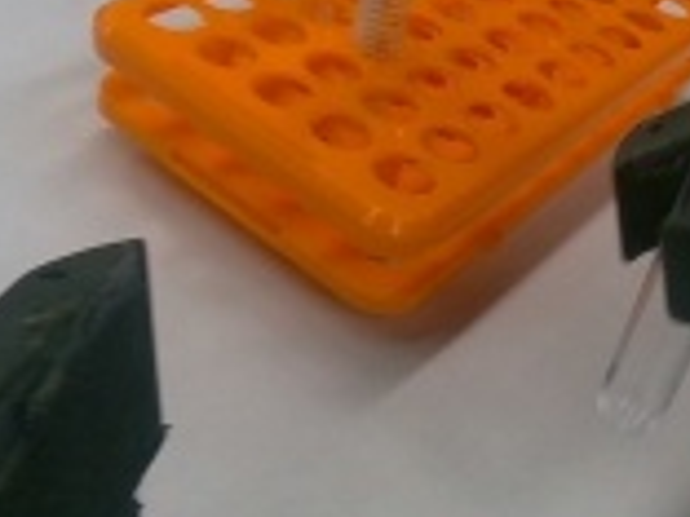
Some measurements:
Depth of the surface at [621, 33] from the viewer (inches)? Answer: 13.8 inches
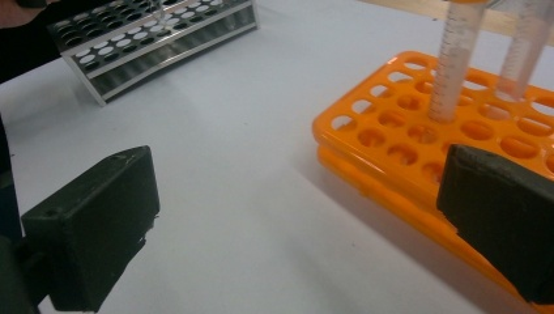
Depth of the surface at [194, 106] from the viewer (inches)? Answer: 12.6 inches
